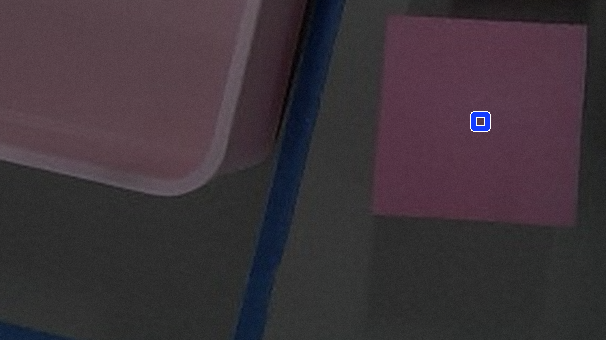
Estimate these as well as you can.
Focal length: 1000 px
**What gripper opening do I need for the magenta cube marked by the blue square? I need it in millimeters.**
60 millimeters

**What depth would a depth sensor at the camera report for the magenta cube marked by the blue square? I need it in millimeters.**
292 millimeters

